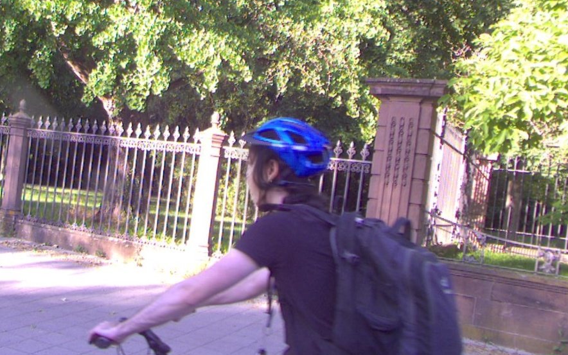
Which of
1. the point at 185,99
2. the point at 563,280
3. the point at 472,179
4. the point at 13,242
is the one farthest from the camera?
the point at 185,99

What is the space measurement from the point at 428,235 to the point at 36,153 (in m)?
9.18

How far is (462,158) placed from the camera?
1252 centimetres

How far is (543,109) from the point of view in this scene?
19.2 feet

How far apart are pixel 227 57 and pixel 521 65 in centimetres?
411

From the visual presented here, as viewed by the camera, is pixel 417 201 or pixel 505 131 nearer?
pixel 505 131

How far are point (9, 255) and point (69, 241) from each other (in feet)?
3.57

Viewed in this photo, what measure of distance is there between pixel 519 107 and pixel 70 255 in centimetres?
620

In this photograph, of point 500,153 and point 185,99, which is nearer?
point 500,153

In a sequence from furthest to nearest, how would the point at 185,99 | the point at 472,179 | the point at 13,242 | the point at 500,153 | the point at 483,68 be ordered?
the point at 185,99 → the point at 472,179 → the point at 13,242 → the point at 483,68 → the point at 500,153

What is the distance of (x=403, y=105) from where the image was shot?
7.68m

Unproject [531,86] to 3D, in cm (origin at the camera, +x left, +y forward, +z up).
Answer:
(-211, 601, 76)

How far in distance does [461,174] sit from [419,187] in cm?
518

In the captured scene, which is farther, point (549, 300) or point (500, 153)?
point (549, 300)

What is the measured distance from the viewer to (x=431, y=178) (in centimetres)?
787

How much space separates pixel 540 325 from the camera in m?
7.16

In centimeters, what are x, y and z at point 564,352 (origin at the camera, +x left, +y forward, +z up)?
(-282, 704, -173)

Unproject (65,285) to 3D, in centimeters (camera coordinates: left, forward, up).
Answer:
(262, 726, -125)

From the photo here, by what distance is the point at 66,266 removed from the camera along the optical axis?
833cm

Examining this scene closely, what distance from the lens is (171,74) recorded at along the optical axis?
9.24m

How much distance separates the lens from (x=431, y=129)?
299 inches

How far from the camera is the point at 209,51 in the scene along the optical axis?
9220 millimetres

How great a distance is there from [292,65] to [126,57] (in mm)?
2587
